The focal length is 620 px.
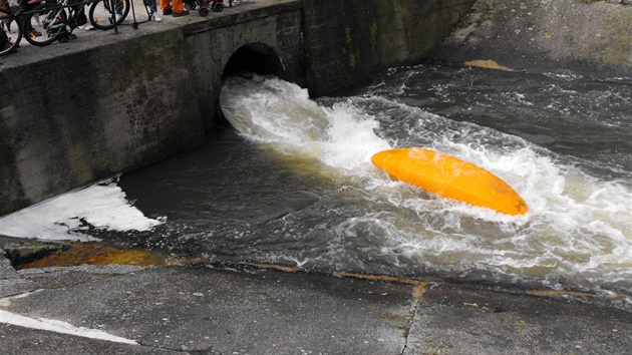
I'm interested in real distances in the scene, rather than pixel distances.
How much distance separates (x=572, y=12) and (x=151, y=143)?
10548 mm

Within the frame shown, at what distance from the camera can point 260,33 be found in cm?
1227

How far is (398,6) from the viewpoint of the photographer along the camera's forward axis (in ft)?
48.6

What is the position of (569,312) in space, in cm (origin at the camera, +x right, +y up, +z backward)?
(253, -135, -616)

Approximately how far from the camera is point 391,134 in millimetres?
11391

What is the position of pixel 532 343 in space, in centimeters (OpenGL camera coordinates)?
(189, -145, -541)

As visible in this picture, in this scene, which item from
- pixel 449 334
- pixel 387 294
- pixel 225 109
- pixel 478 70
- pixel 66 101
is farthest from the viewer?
pixel 478 70

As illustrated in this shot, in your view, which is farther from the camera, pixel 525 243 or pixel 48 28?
pixel 48 28

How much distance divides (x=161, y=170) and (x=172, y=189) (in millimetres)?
794

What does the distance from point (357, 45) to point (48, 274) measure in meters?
9.42

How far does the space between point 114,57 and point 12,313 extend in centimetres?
532

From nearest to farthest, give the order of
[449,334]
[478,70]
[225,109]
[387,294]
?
[449,334]
[387,294]
[225,109]
[478,70]

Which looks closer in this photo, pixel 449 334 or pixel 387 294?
pixel 449 334

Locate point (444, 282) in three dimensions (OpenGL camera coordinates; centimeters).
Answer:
(147, -120, -706)

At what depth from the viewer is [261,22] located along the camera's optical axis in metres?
12.2

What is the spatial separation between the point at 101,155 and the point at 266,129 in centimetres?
320

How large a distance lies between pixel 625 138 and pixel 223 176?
6.98 meters

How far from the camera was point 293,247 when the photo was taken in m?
8.01

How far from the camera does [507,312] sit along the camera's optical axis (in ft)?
19.9

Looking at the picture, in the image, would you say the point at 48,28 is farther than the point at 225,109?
No

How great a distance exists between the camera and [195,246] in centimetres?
812

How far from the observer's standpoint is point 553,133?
1117cm

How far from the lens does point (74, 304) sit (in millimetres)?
5738
